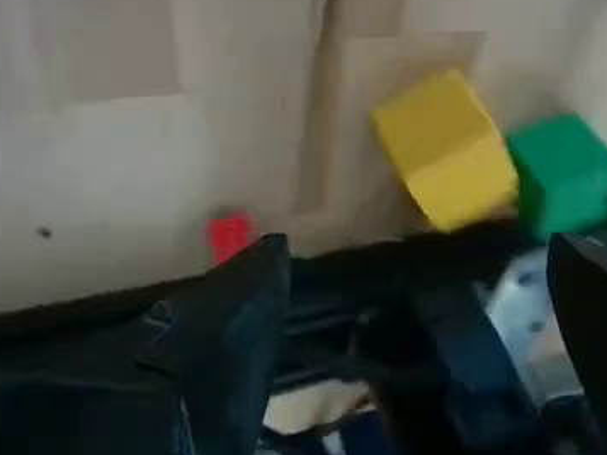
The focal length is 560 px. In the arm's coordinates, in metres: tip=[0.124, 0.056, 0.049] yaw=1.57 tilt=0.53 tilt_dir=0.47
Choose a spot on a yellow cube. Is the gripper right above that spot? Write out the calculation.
Yellow cube: at (441, 136)
Going straight down, the gripper lands at: (351, 48)
Error right in the picture: about 0.024 m
Error up in the picture: about -0.026 m
Picture right, in the arm's axes = (cos(yaw), sin(yaw)) = (cos(1.57), sin(1.57)) = (0.001, 1.000)
Picture up, in the arm's axes = (-sin(yaw), cos(yaw)) = (-1.000, 0.001)
Move = error right * picture right + error up * picture up = 0.024 * (0.001, 1.000) + (-0.026) * (-1.000, 0.001) = (0.026, 0.024) m
Goal = tip + move = (0.124, 0.056) + (0.026, 0.024) = (0.150, 0.080) m
Length of the move = sqrt(0.026^2 + 0.024^2) = 0.035 m
Lined up (within 0.02 m)? 0.035 >= 0.02, so no
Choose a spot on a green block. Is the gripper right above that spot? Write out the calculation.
Green block: at (565, 163)
Going straight down, the gripper lands at: (351, 48)
Error right in the picture: about 0.072 m
Error up in the picture: about -0.051 m
Picture right, in the arm's axes = (cos(yaw), sin(yaw)) = (cos(1.57), sin(1.57)) = (0.001, 1.000)
Picture up, in the arm's axes = (-sin(yaw), cos(yaw)) = (-1.000, 0.001)
Move = error right * picture right + error up * picture up = 0.072 * (0.001, 1.000) + (-0.051) * (-1.000, 0.001) = (0.051, 0.072) m
Goal = tip + move = (0.124, 0.056) + (0.051, 0.072) = (0.175, 0.128) m
Length of the move = sqrt(0.051^2 + 0.072^2) = 0.088 m
Lined up (within 0.02 m)? 0.088 >= 0.02, so no
